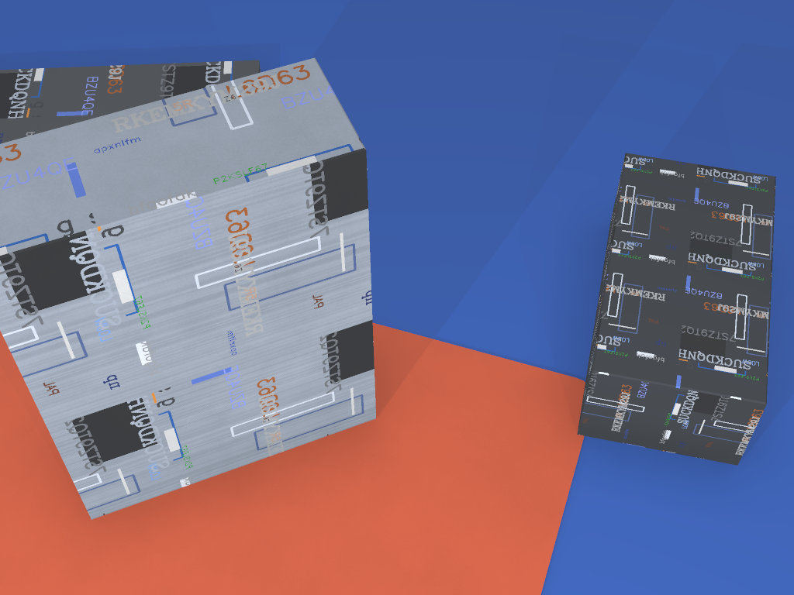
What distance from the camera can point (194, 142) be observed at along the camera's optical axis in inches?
19.12

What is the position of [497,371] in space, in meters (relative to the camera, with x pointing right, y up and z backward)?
(0.060, -0.044, -0.677)

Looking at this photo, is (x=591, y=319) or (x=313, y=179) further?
(x=591, y=319)

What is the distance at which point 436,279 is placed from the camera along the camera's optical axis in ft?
2.37

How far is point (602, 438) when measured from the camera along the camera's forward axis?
647 millimetres

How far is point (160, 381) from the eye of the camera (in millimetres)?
550

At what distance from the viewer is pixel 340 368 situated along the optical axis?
1.978ft

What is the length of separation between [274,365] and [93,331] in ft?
0.34

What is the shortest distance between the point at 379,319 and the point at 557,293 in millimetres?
113

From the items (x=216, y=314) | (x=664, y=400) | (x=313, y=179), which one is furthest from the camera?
(x=664, y=400)

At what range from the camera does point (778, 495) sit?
0.63 m

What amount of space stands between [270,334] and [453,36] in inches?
15.39

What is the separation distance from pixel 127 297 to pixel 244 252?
2.13 inches

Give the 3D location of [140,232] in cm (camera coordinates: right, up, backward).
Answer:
(-10.5, 2.7, -46.8)

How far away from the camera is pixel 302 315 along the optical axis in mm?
555

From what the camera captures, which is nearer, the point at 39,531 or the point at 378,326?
the point at 39,531

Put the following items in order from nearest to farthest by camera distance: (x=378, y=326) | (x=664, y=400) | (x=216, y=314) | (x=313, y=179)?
(x=313, y=179)
(x=216, y=314)
(x=664, y=400)
(x=378, y=326)

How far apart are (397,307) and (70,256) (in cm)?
28.0

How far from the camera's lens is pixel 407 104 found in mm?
819

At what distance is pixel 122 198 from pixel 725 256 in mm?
348

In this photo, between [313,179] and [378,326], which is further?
[378,326]

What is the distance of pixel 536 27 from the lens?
87.0 cm

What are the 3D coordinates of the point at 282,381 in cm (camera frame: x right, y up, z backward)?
(-5.9, -4.4, -59.1)
